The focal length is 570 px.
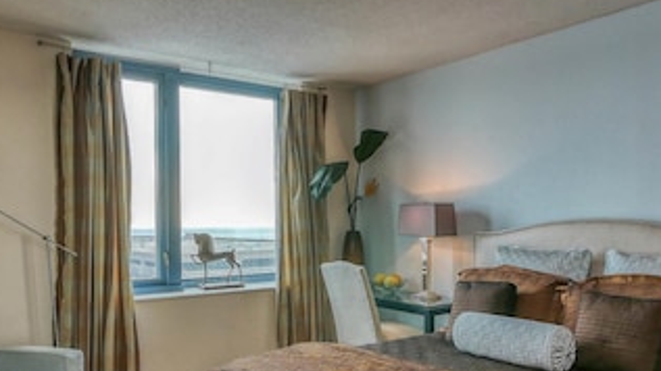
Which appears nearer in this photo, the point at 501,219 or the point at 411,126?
the point at 501,219

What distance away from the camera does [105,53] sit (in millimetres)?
3862

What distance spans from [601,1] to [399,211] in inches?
73.2

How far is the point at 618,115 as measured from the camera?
10.9ft

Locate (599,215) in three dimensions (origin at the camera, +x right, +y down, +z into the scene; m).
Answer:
(1.55, 0.19, 3.35)

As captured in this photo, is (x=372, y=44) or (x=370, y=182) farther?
(x=370, y=182)

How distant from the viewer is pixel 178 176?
13.6 feet

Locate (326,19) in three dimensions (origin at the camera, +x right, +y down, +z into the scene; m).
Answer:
(-0.03, -0.92, 3.36)

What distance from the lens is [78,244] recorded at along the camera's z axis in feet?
11.7

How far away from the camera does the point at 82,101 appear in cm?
366

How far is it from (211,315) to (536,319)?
2.28 metres

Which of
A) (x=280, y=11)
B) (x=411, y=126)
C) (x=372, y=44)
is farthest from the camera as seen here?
(x=411, y=126)

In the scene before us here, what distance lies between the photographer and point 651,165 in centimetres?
316

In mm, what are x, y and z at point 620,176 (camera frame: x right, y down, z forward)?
(1626, -40, 3285)

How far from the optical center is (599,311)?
8.47 feet

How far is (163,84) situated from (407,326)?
100 inches

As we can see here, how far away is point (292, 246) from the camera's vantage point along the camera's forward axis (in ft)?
14.8

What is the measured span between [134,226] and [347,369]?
7.41 ft

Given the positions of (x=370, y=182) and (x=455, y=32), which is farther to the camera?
(x=370, y=182)

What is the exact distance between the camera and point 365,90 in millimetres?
5027

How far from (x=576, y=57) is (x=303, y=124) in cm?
204

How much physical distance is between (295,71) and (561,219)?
86.5 inches

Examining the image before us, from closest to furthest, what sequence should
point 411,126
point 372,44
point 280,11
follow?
1. point 280,11
2. point 372,44
3. point 411,126
